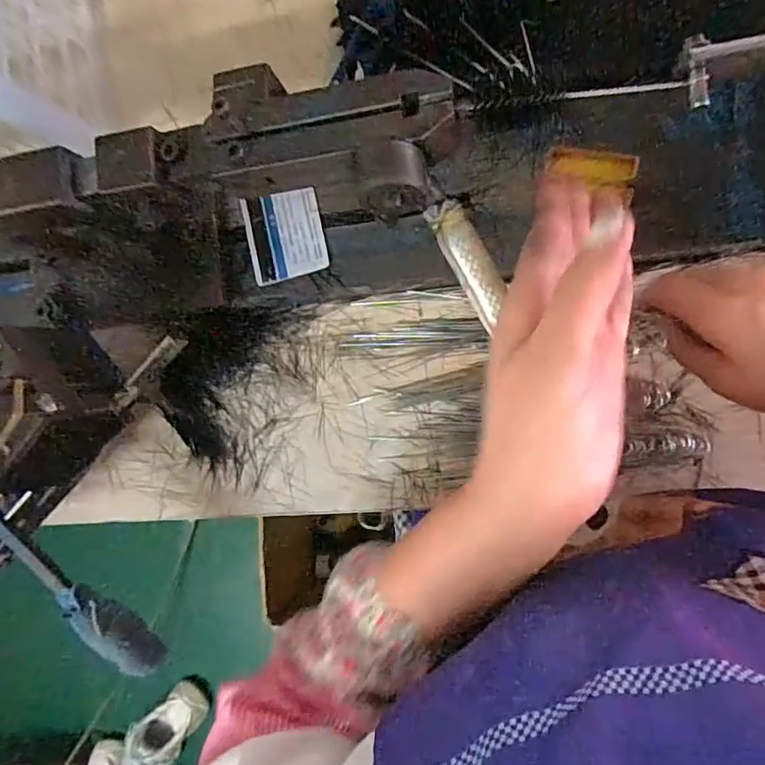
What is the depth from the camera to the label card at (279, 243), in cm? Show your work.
Edges: (274, 193), (292, 279)
Actual span parallel to the image plane ~ 6.0 cm
Span in the image = sqrt((292 - 274)**2 + (279 - 193)**2) = 88 px
Focal length ~ 540 px
Distance = focal length * actual span / span in the image = 540 * 6.0 / 88 = 36.8 cm
